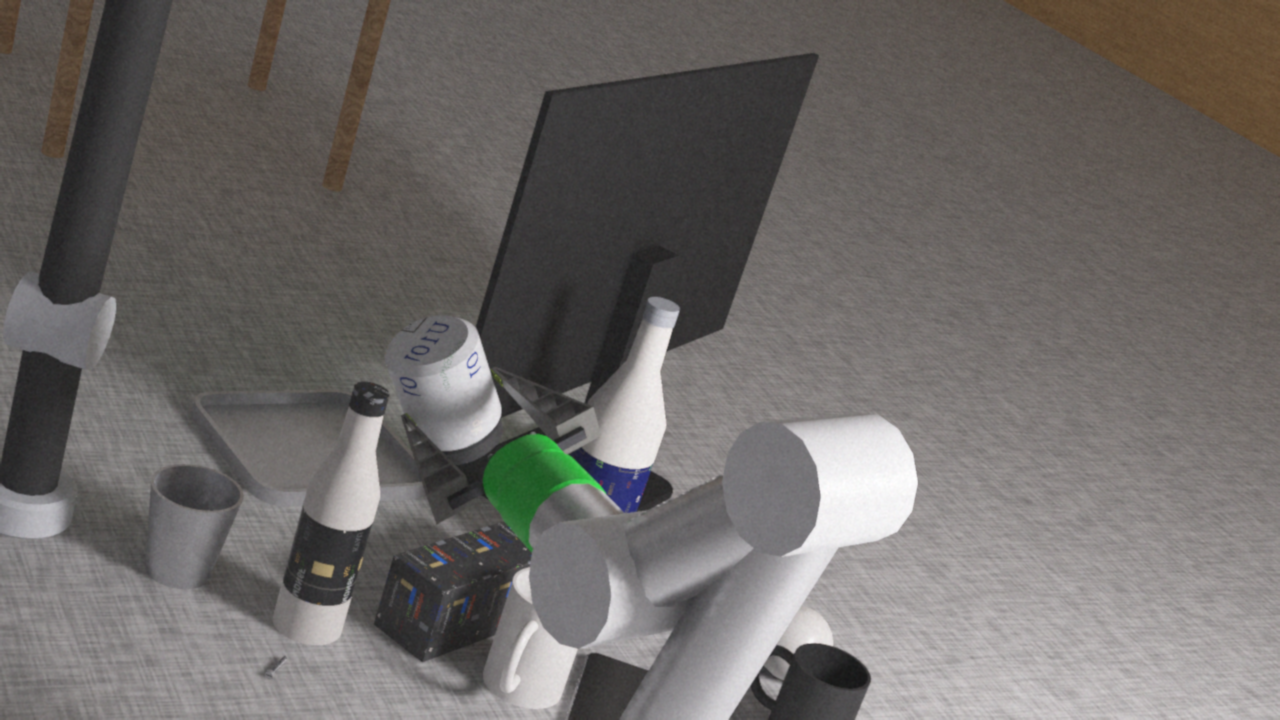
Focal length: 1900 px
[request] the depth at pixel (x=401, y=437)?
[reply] The z-distance from the camera to pixel (x=401, y=437) is 6.6 feet.
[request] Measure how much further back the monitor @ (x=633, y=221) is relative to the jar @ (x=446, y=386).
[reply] From the camera, the monitor @ (x=633, y=221) is more distant than the jar @ (x=446, y=386) by 1.5 feet.
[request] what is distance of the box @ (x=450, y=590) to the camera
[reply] Seen from the camera, the box @ (x=450, y=590) lies at a depth of 5.3 feet.
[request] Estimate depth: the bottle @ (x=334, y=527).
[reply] The distance between the lens and the bottle @ (x=334, y=527) is 5.1 feet.
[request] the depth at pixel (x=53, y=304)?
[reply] The camera sees pixel (x=53, y=304) at a depth of 5.1 feet.
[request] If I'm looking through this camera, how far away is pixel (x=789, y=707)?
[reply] The range from the camera to pixel (x=789, y=707) is 5.4 feet.
